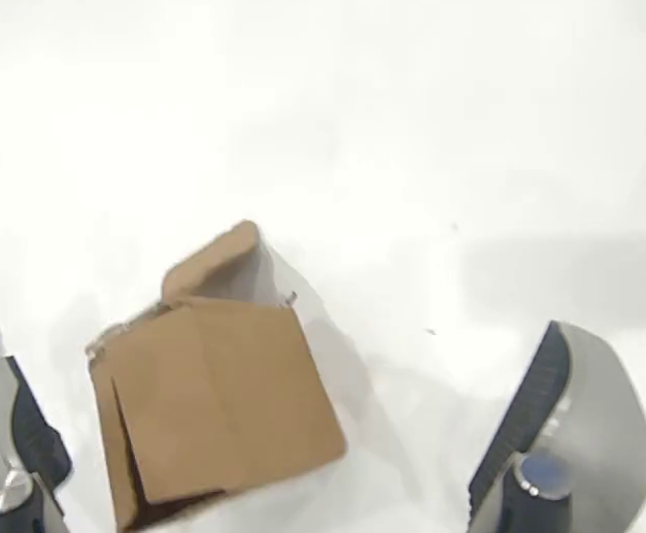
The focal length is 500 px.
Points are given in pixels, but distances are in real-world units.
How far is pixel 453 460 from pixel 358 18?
8.69 inches

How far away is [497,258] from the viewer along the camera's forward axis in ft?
0.730

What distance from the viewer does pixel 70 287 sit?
0.357m

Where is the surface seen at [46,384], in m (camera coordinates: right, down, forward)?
(-0.212, 0.090, 0.358)

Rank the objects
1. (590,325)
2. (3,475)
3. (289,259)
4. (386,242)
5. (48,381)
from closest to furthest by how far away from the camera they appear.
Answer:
1. (3,475)
2. (590,325)
3. (386,242)
4. (289,259)
5. (48,381)

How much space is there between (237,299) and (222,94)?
0.416 ft

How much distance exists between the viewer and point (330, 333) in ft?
0.828

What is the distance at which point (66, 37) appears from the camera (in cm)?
40.3

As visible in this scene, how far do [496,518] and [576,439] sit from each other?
0.020 m

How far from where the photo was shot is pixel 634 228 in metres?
0.202

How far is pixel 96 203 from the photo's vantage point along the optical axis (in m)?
0.355

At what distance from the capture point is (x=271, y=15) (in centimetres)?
30.0

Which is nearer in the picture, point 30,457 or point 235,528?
point 30,457

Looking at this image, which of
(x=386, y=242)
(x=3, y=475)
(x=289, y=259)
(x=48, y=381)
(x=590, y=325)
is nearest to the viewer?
(x=3, y=475)

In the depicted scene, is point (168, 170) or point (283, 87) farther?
point (168, 170)

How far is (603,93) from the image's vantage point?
0.215 m

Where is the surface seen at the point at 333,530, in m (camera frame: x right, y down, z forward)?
(0.009, 0.129, 0.234)

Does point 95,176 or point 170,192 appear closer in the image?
point 170,192

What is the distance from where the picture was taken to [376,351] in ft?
0.786

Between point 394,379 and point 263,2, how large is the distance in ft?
0.748

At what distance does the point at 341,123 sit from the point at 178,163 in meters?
0.113

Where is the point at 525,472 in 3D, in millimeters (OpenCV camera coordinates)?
(34, 34, 83)

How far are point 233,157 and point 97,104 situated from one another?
0.147 m
